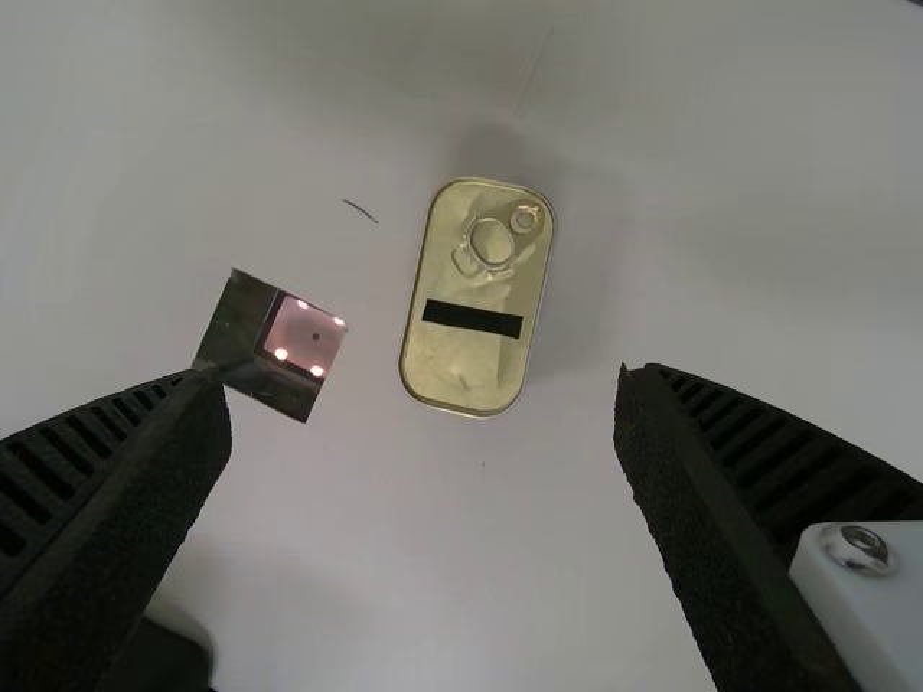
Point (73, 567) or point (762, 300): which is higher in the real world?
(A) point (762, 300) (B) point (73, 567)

(B)

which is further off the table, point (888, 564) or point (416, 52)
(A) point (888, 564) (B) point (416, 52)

(A)

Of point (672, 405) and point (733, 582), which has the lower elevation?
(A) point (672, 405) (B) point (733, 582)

(A)

